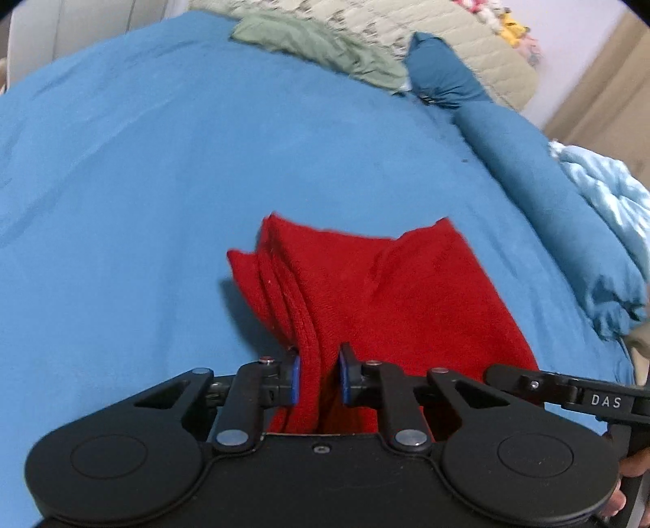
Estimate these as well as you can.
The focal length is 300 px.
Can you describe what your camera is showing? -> A black gripper is at a red cloth on a bed with a blue sheet, with pillows and a cream quilted headboard behind it.
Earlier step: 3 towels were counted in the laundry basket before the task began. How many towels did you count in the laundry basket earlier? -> 3 towels
Can you tell how far the surface at (416, 57) is from the camera in inches? -> About 39.5 inches.
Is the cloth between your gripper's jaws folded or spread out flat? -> Folded
What is the distance between the camera and the quilted headboard cushion at pixel (467, 49) in inches? -> About 39.5 inches.
Answer this for the image: the green pillow at pixel (321, 45) closer to the camera than the blue bedsheet at pixel (142, 195)? -> No.
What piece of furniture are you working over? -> A bed
What's the camera-distance offset of the surface at (539, 116) beyond the rolled blue duvet at pixel (569, 228) in inches? -> About 22.0 inches.
